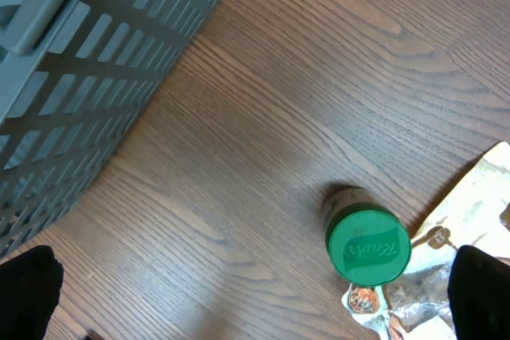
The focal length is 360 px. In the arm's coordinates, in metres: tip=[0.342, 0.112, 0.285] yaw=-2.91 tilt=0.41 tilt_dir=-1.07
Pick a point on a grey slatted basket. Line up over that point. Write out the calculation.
Grey slatted basket: at (26, 64)
Where the gripper would land: (269, 154)
Error right in the picture: about -0.088 m
Error up in the picture: about 0.060 m
Picture right, in the arm's axes = (cos(yaw), sin(yaw)) = (cos(-2.91), sin(-2.91)) = (-0.973, -0.230)
Picture up, in the arm's axes = (-sin(yaw), cos(yaw)) = (0.230, -0.973)
Move = error right * picture right + error up * picture up = -0.088 * (-0.973, -0.230) + 0.060 * (0.230, -0.973) = (0.099, -0.038) m
New position = tip + move = (0.342, 0.112) + (0.099, -0.038) = (0.441, 0.074) m
Length of the move = sqrt(0.099^2 + (-0.038)^2) = 0.106 m
Lined up already (within 0.02 m)? 0.106 >= 0.02, so no
